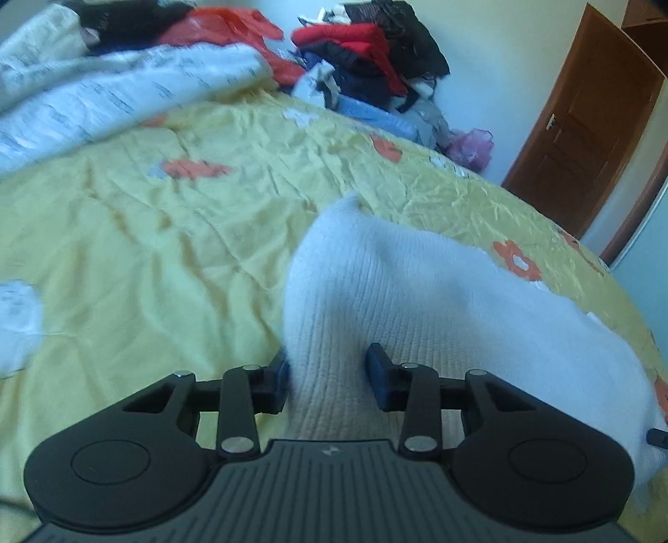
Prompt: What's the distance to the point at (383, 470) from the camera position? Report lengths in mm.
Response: 53

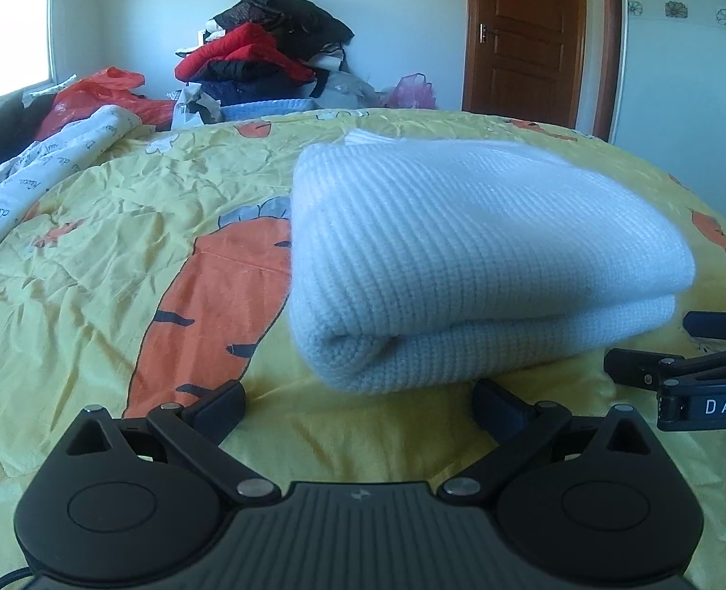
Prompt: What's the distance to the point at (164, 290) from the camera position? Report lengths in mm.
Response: 182

